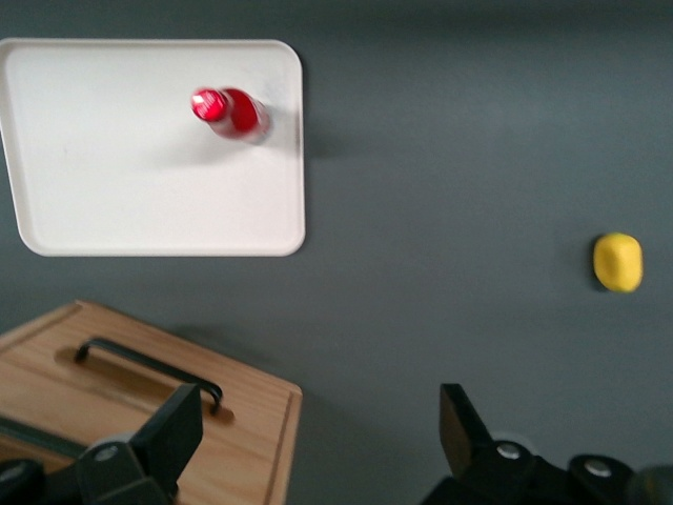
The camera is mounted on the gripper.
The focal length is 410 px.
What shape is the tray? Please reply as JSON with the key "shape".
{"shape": "rectangle with rounded corners"}
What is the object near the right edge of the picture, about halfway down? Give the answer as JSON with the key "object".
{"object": "small yellow rounded object"}
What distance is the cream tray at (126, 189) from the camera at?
20.9 inches
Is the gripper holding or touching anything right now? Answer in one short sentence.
The gripper doesn't appear to be holding anything.
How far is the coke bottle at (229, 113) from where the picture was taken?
13.9 inches
